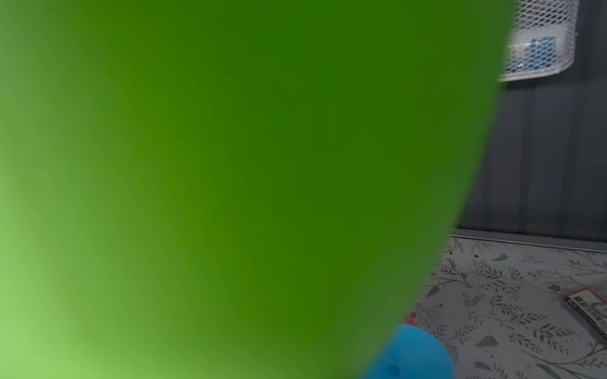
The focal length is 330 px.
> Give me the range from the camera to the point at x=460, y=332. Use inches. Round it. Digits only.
22
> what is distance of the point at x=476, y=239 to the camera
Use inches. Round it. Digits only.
27
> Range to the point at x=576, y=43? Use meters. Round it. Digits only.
0.47
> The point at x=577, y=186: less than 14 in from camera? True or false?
false
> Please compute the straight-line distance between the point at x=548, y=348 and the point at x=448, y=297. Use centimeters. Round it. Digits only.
15
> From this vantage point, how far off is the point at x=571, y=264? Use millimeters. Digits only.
580
